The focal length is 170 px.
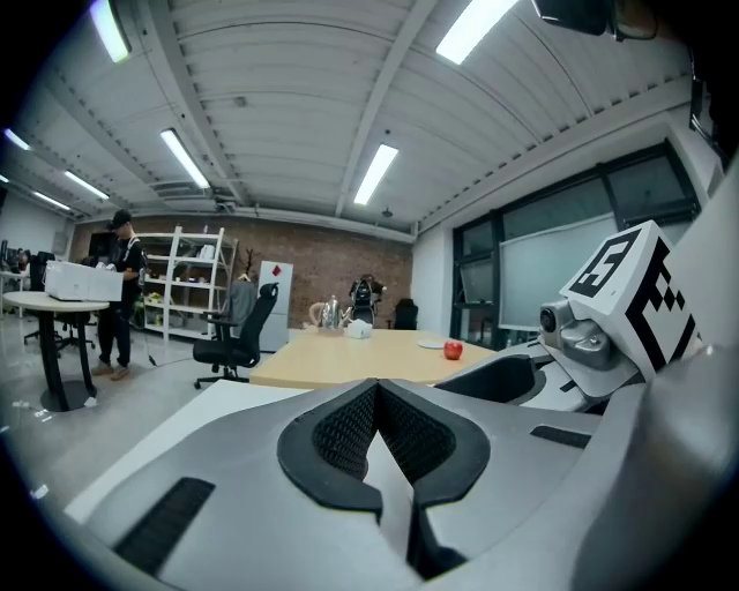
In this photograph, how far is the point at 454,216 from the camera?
277.1cm

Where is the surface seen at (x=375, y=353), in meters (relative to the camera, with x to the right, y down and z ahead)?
(0.002, 0.255, 0.699)

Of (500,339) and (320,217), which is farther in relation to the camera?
(320,217)

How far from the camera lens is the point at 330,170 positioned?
2.237 m

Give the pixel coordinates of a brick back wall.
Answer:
(325, 260)

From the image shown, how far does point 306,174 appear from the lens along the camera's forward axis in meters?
2.332

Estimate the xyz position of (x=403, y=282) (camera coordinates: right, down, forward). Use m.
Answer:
(0.655, -0.236, 4.013)

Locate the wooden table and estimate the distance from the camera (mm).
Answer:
(348, 361), 561 mm

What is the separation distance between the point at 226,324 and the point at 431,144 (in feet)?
8.970

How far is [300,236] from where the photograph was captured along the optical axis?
3317mm

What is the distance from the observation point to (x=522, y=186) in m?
1.666

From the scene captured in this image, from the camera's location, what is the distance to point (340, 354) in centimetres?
63.1

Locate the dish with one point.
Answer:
(430, 343)

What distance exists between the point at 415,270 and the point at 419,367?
355.4cm

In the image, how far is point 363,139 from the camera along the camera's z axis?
4.967 ft

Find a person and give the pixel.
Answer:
(124, 323)

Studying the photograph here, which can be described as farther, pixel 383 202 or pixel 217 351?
pixel 383 202

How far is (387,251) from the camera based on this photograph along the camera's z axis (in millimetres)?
3917

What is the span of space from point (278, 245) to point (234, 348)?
2.520 m

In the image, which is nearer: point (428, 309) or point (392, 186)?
point (392, 186)

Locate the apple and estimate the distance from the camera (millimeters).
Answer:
(453, 350), 656 millimeters

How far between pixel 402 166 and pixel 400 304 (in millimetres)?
2638
